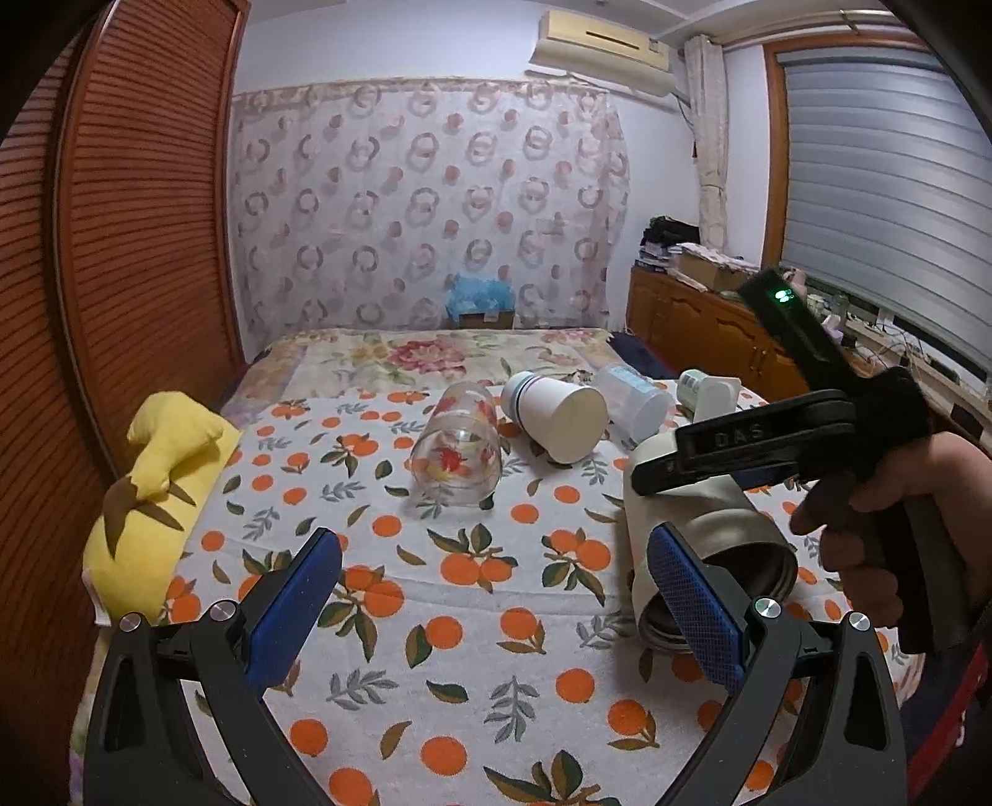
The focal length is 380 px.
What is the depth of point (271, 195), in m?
1.568
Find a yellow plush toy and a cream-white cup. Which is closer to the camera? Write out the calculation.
Yellow plush toy: pixel (177, 480), depth ≈ 39.4 cm
Cream-white cup: pixel (566, 418), depth ≈ 30.9 cm
Depths: 30.9 < 39.4
Closer: cream-white cup
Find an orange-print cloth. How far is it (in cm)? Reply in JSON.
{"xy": [473, 661], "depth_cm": 17.4}
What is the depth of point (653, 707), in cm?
14.5
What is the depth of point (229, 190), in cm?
146.0
